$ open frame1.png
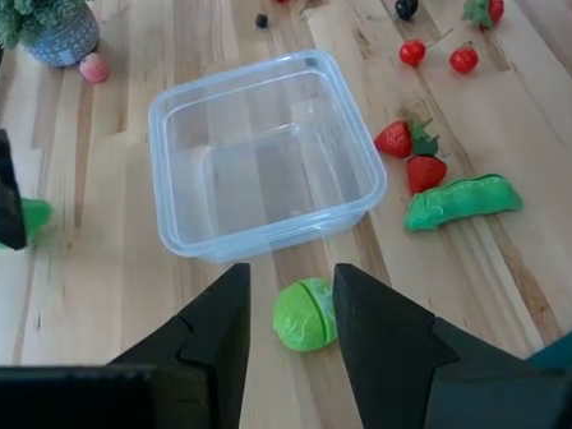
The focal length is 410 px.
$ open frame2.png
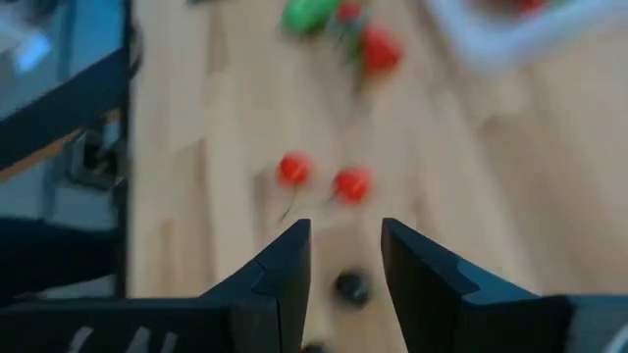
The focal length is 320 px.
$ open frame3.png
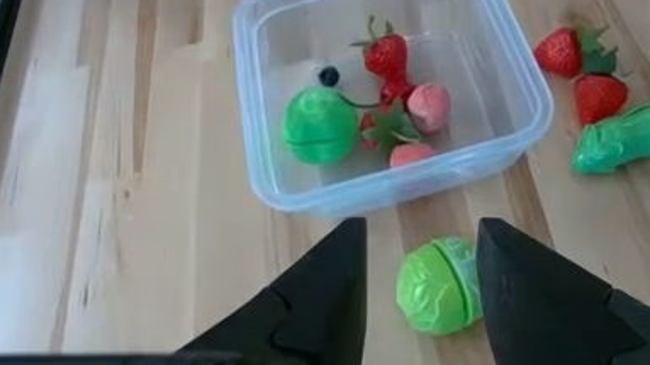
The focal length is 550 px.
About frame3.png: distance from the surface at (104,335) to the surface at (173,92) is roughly 188 mm
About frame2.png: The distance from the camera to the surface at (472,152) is 220 mm.
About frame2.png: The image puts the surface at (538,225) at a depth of 191 mm.
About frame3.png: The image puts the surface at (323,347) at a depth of 63 mm.
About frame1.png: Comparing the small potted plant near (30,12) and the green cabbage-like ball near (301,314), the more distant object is the small potted plant.
